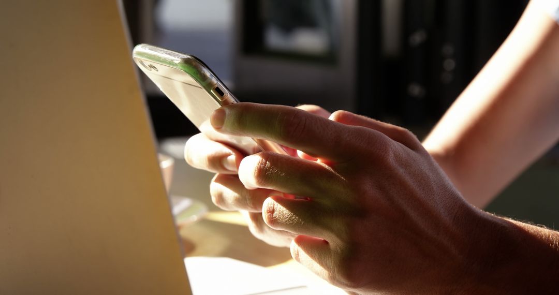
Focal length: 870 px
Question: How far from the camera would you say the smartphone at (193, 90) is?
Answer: Its depth is about 48.9 cm.

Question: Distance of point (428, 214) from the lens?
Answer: 47.6 cm.

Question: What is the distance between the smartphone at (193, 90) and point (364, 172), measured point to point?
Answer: The distance is about 10.8 cm.

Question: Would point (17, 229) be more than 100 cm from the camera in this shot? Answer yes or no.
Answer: No.

